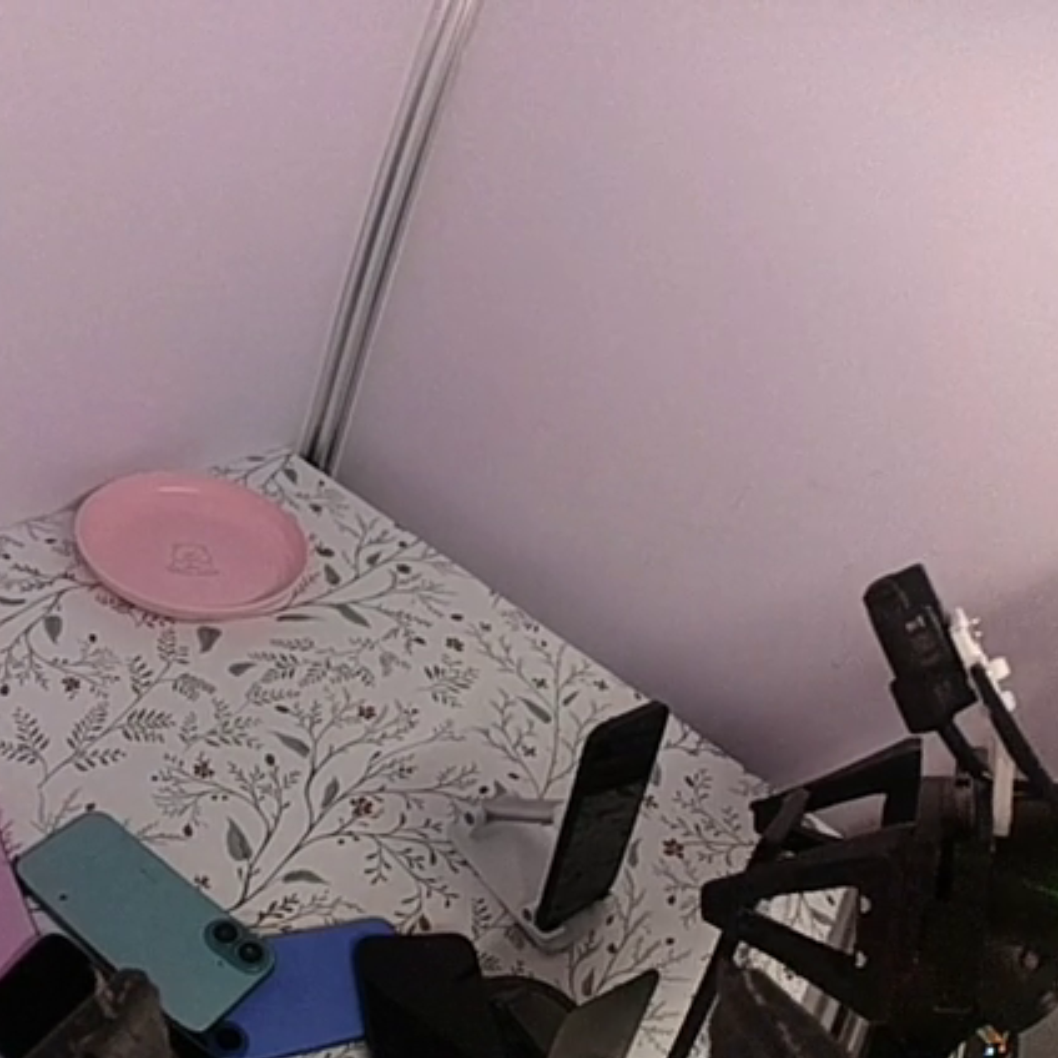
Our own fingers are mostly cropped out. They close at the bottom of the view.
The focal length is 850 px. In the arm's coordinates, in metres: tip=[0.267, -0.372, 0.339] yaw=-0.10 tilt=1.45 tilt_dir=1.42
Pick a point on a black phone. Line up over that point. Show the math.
Black phone: pixel (625, 747)
Spot straight below the gripper: below the picture
Gap right in the picture ≈ 0.169 m
Gap up in the picture ≈ 0.280 m
Picture right, in the arm's axes = (cos(yaw), sin(yaw)) = (cos(-0.10), sin(-0.10)) = (0.995, -0.100)
Picture up, in the arm's axes = (-sin(yaw), cos(yaw)) = (0.100, 0.995)
Move = gap right × picture right + gap up × picture up = 0.169 × (0.995, -0.100) + 0.280 × (0.100, 0.995) = (0.196, 0.262) m
New position = tip + move = (0.267, -0.372) + (0.196, 0.262) = (0.463, -0.110) m
Distance to move = √(0.196² + 0.262²) = 0.327 m
Lined up before moving (within 0.02 m)? 0.327 ≥ 0.02, so no
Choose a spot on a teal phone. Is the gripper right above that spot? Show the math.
Teal phone: pixel (126, 904)
Spot straight below the gripper: below the picture
Gap right in the picture ≈ -0.071 m
Gap up in the picture ≈ 0.205 m
Picture right, in the arm's axes = (cos(yaw), sin(yaw)) = (cos(-0.10), sin(-0.10)) = (0.995, -0.100)
Picture up, in the arm's axes = (-sin(yaw), cos(yaw)) = (0.100, 0.995)
Move = gap right × picture right + gap up × picture up = -0.071 × (0.995, -0.100) + 0.205 × (0.100, 0.995) = (-0.050, 0.211) m
New position = tip + move = (0.267, -0.372) + (-0.050, 0.211) = (0.217, -0.161) m
Distance to move = √((-0.050)² + 0.211²) = 0.217 m
Lined up (within 0.02 m)? 0.217 ≥ 0.02, so no
